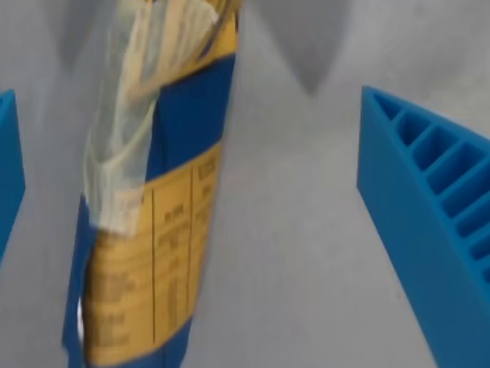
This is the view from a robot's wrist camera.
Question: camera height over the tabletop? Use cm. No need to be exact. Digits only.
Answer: 21

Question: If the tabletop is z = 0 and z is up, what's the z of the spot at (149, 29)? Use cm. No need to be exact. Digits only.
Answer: 3

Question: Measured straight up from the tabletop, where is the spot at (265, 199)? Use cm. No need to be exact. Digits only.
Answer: 0

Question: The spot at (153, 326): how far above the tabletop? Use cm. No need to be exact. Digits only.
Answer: 3

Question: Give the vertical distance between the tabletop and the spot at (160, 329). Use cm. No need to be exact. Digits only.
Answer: 3

